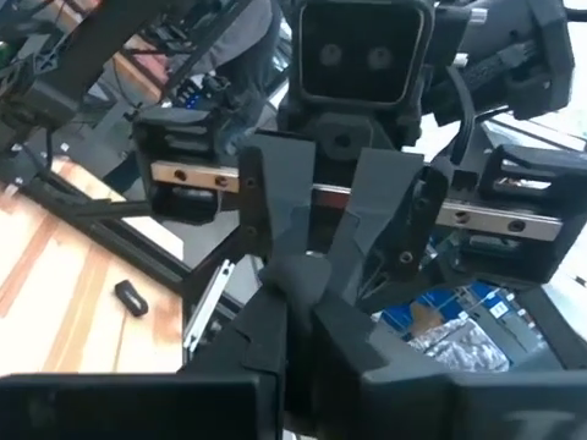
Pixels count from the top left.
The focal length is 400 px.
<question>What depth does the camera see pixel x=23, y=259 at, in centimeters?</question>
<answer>About 44.2 cm.</answer>
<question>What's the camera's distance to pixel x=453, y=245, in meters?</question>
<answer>It's about 0.192 m away.</answer>
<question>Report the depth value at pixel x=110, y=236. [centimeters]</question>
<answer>Roughly 59.1 cm from the viewpoint.</answer>
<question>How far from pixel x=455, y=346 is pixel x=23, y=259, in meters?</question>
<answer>Roughly 3.339 m.</answer>
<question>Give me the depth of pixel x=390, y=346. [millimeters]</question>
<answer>I'd say 68 mm.</answer>
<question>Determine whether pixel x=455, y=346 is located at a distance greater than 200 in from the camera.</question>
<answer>No</answer>
